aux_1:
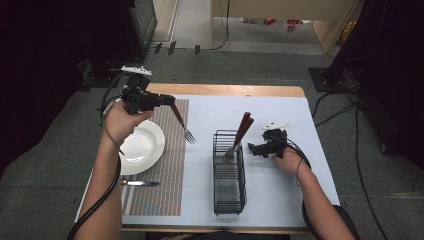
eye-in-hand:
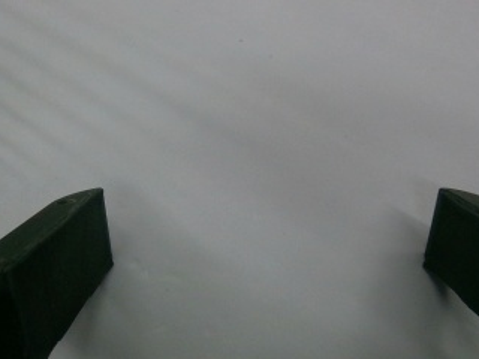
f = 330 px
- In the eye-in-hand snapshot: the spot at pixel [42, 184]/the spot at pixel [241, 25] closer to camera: spot at pixel [42, 184]
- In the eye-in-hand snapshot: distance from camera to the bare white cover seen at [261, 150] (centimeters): 11.3
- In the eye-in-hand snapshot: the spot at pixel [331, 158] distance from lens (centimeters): 11.1
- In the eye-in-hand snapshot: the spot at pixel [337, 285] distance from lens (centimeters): 9.2
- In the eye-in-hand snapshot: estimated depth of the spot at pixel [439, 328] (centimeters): 8.8
